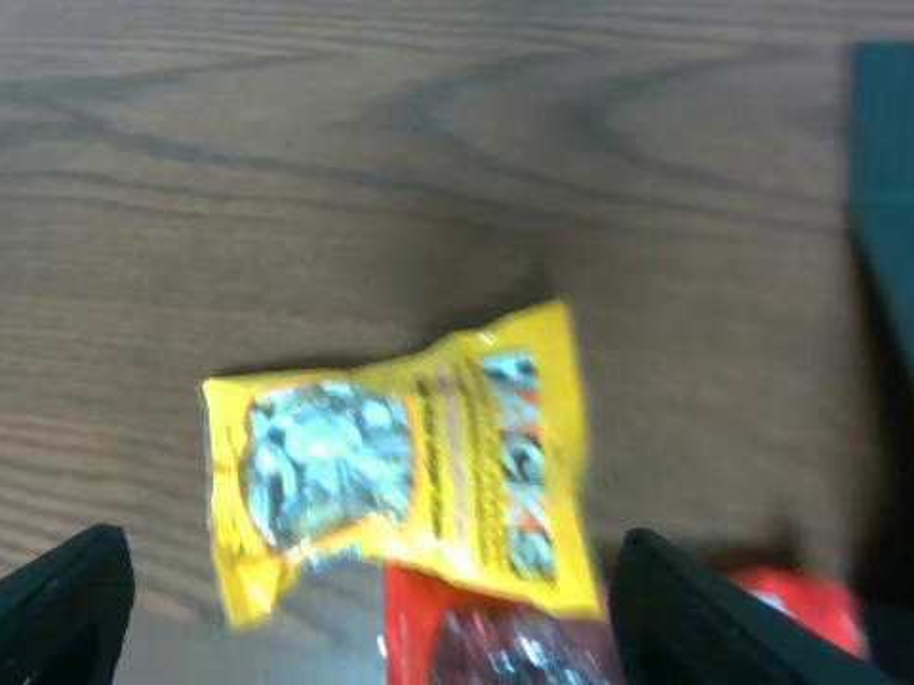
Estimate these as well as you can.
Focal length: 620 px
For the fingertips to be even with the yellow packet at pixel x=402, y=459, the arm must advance 121 mm.
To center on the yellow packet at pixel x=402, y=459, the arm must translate right.
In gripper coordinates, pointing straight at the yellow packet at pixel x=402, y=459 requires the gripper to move down.
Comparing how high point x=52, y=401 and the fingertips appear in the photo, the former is higher.
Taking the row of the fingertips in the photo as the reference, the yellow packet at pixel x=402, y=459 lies above it.
